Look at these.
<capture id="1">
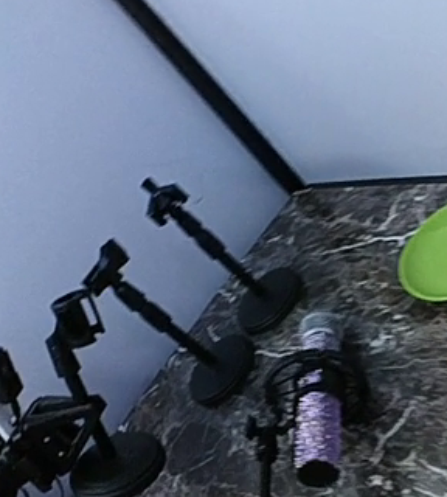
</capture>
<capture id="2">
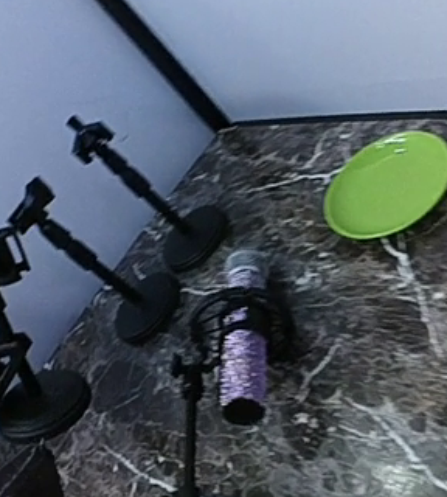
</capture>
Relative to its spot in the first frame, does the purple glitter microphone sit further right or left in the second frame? left
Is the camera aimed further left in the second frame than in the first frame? no
